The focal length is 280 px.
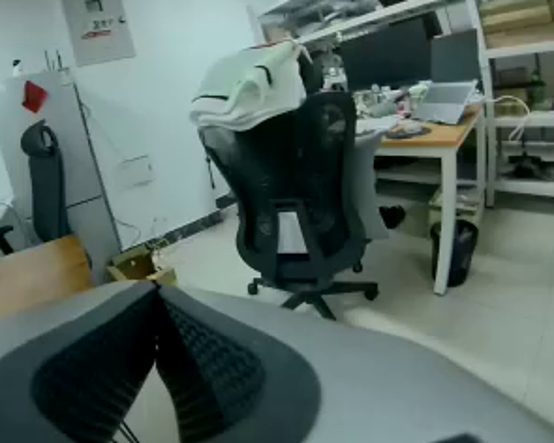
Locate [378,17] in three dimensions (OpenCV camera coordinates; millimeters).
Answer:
(966, -1558, 2081)

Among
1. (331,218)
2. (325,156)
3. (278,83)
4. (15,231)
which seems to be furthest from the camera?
(15,231)

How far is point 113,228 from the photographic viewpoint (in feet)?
5.462

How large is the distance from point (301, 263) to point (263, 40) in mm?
2591

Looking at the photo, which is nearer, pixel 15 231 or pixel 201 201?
pixel 15 231

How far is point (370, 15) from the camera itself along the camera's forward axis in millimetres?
2091

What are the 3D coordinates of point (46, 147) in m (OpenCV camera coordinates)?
(-0.967, -0.282, 0.911)

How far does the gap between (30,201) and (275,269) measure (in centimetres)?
136.5

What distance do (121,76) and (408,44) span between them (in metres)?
2.037

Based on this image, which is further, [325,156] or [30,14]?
[30,14]

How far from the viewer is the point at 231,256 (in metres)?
2.106

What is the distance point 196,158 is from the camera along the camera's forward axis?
2.312 meters

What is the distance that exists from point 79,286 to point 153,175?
5.268 ft

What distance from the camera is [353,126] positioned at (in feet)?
3.005

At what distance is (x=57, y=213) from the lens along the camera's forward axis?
0.984 metres

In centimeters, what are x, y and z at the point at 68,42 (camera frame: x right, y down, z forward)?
(-136.0, -122.0, 131.7)

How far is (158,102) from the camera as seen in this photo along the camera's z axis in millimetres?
1943

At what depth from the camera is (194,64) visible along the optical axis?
225.4 cm

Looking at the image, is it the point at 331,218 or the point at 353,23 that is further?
the point at 353,23

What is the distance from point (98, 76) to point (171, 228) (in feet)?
4.493

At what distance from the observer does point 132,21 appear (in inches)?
63.32

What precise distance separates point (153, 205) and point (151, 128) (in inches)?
24.51

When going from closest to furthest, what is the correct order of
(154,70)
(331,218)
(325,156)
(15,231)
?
1. (325,156)
2. (331,218)
3. (15,231)
4. (154,70)
